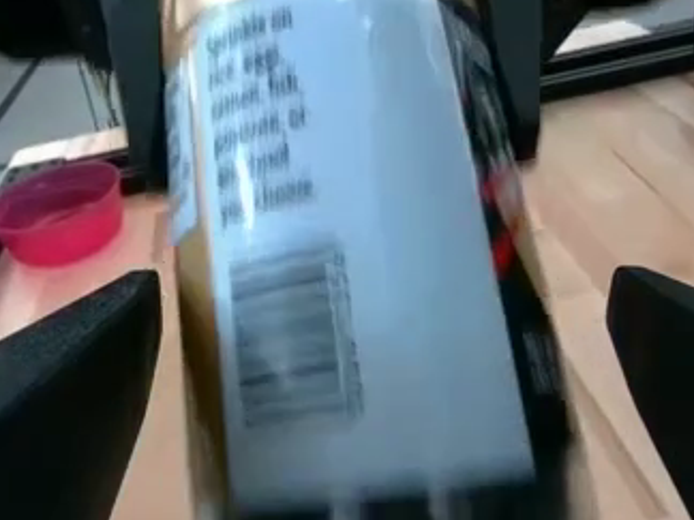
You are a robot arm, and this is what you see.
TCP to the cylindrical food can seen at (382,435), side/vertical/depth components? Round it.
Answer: left 0.00 m; down 0.00 m; back 0.03 m
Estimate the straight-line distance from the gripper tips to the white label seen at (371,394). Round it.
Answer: ~0.03 m
